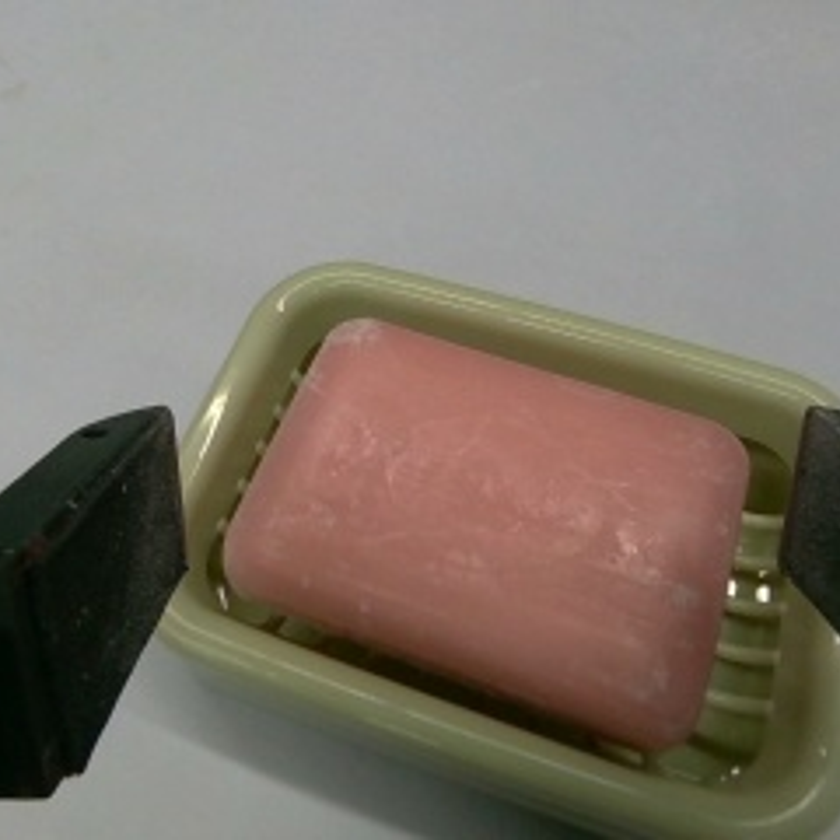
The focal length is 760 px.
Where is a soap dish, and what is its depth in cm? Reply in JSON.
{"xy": [757, 778], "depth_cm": 11.3}
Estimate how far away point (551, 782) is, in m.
0.11
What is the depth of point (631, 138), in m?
0.22
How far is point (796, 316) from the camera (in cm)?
18.6
